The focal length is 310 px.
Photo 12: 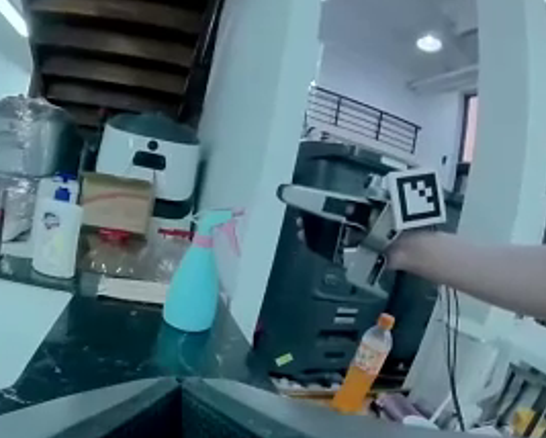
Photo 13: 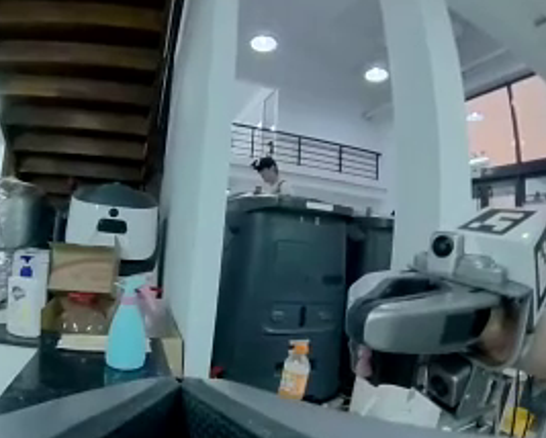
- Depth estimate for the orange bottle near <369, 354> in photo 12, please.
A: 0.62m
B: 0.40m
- A
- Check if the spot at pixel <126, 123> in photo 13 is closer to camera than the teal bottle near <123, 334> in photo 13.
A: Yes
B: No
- B
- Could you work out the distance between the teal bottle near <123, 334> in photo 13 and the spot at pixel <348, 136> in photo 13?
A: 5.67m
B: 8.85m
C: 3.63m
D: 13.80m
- B
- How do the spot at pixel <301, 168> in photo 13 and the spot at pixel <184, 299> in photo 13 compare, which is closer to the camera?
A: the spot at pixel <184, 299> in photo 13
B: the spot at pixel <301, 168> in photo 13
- A
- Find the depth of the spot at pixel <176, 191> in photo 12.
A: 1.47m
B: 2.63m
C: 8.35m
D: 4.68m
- A
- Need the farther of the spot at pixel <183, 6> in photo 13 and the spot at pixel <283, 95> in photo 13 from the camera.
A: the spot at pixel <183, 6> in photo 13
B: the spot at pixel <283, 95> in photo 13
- B
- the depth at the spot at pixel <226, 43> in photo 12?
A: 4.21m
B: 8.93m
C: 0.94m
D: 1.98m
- D
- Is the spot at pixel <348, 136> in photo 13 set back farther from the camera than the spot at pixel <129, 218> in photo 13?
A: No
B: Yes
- B
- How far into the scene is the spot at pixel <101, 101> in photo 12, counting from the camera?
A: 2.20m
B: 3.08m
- A
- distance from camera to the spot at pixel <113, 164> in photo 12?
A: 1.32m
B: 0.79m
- A
